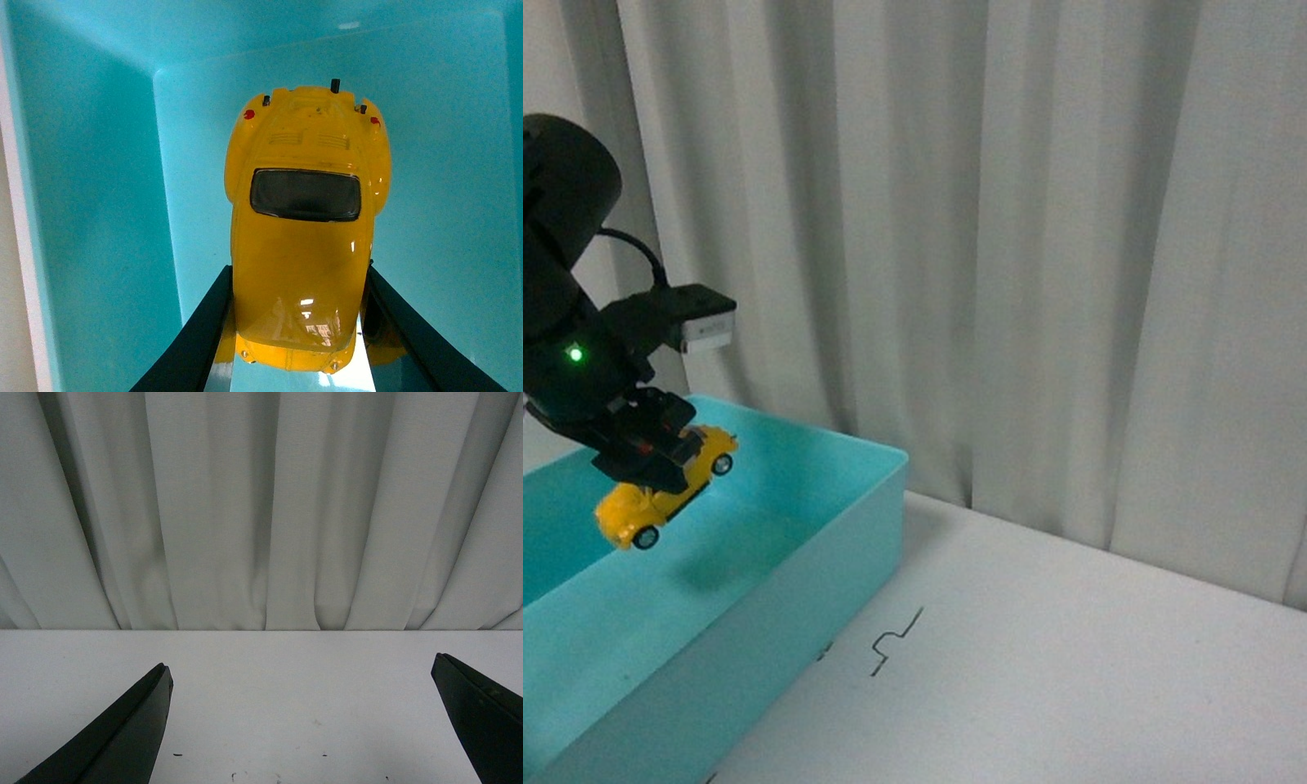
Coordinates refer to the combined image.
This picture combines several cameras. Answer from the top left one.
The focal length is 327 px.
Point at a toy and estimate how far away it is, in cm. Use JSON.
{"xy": [307, 237], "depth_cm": 7.9}
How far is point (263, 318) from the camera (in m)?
0.08
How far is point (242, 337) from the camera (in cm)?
8.6
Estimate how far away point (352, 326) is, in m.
0.08
